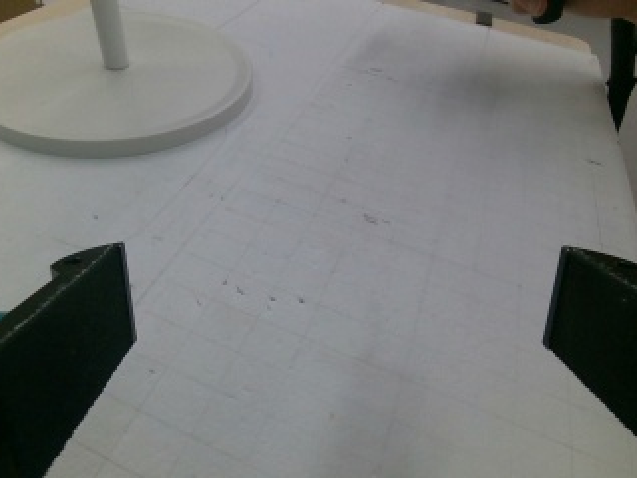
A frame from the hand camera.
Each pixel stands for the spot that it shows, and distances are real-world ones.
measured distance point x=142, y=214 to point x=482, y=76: 348 mm
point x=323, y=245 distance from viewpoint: 242 mm
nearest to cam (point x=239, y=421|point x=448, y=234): Point x=239, y=421
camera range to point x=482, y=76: 425 mm
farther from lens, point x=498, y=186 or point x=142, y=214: Point x=498, y=186
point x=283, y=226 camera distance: 248 mm
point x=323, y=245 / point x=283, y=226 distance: 26 mm
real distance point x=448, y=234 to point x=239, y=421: 162 mm
